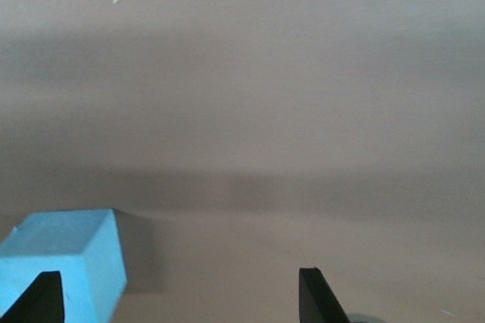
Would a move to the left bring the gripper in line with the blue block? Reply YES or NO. YES
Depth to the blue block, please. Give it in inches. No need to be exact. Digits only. 9
